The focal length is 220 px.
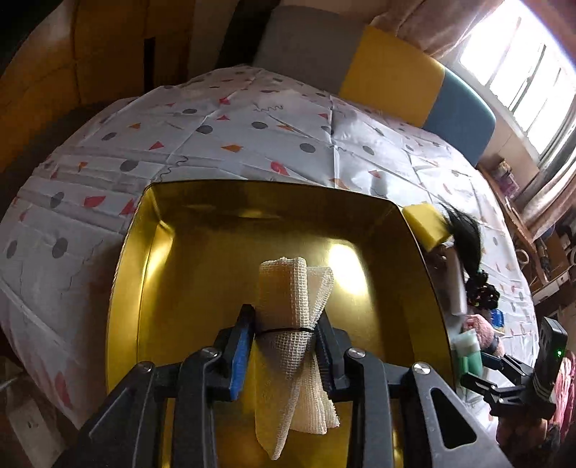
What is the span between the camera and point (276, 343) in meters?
0.097

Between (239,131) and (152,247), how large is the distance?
0.246 meters

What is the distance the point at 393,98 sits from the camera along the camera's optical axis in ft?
2.099

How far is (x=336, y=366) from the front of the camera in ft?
0.229

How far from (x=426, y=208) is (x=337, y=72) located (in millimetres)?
706

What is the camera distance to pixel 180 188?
0.191 meters

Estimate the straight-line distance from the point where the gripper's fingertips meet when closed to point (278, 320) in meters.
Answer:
0.029

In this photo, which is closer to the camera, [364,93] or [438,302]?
[438,302]

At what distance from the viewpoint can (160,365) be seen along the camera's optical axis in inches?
5.74

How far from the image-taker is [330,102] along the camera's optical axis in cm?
48.3

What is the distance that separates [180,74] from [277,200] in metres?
1.245

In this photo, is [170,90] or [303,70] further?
[303,70]

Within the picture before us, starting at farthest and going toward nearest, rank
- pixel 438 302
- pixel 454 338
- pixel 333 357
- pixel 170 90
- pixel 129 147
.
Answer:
1. pixel 170 90
2. pixel 129 147
3. pixel 454 338
4. pixel 438 302
5. pixel 333 357

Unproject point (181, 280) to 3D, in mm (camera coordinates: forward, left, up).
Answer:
(189, 94, -27)

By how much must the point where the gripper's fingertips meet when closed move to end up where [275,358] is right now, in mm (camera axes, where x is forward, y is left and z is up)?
(-36, 3, -15)

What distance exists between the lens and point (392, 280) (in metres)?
0.235

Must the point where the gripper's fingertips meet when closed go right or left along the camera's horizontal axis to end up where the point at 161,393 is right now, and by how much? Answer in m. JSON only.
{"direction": "left", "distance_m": 0.043}

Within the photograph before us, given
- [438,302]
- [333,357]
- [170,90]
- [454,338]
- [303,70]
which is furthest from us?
[303,70]

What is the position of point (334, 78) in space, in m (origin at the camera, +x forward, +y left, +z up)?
(0.646, -0.199, 0.667)

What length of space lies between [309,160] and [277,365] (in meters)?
0.303

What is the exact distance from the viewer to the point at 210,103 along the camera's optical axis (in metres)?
0.371

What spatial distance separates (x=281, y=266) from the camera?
0.363 feet

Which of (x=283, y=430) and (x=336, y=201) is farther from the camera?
(x=336, y=201)

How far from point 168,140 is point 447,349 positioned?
1.477 ft

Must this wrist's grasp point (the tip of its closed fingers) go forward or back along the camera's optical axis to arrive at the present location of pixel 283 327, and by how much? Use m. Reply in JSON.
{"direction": "back", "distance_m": 0.032}

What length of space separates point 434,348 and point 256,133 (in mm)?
394

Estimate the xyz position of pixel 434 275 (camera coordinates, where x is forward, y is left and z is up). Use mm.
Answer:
(269, -222, -36)
